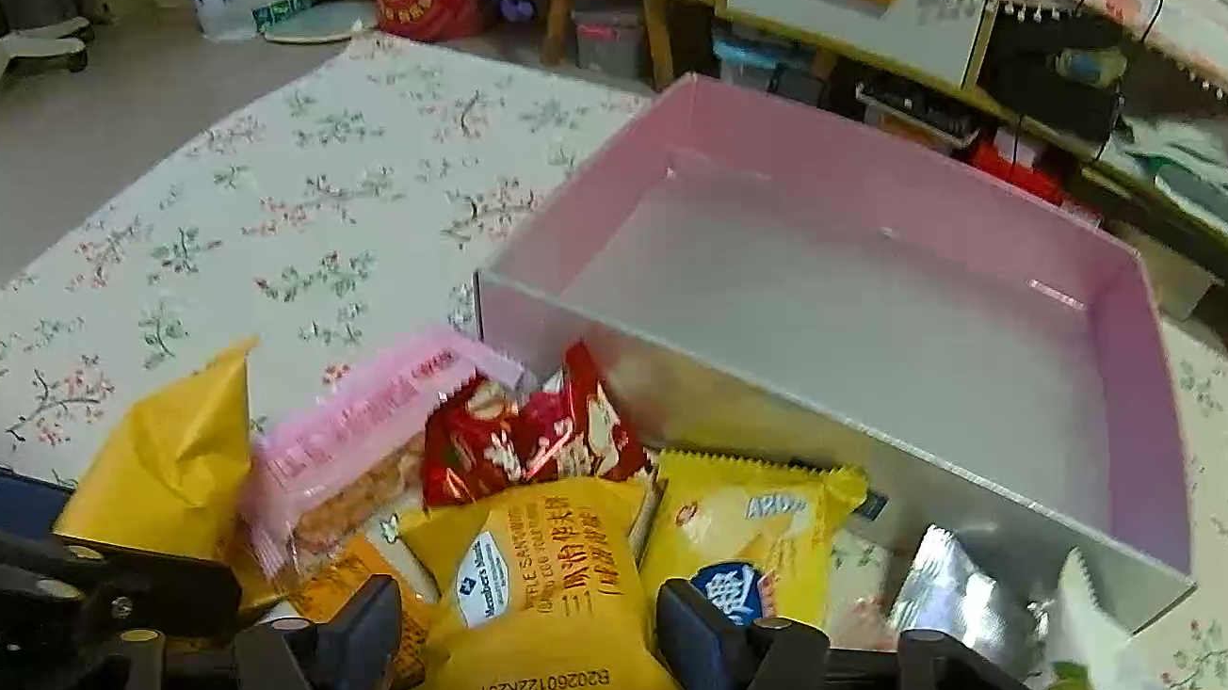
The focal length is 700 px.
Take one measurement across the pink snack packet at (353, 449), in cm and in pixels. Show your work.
Actual size ~ 9.4 cm
Endpoints: (249, 534), (482, 344)
Apparent size = sqrt((482 - 249)**2 + (534 - 344)**2) = 301 px
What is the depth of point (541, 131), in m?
0.36
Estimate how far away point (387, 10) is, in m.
1.19
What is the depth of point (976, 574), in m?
0.17
